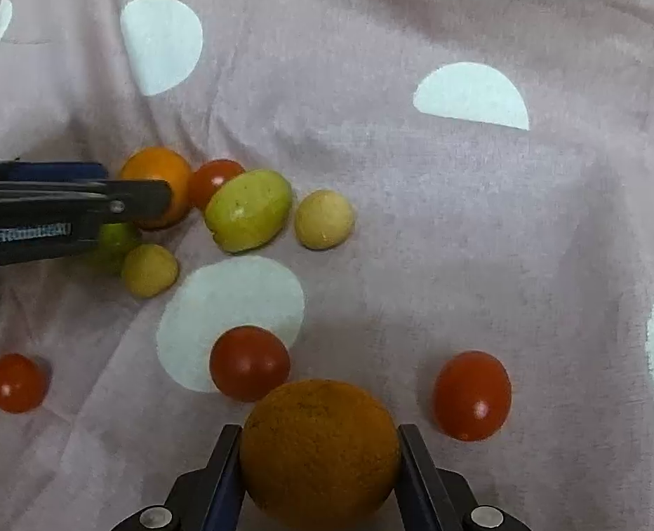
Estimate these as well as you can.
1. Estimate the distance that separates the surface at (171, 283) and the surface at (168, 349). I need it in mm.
38 mm
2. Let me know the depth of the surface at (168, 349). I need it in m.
0.175 m
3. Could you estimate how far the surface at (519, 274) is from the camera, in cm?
15.9 cm
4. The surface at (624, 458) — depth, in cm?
8.9 cm
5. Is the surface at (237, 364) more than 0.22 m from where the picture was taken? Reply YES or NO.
NO
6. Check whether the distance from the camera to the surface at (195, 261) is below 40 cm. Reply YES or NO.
YES
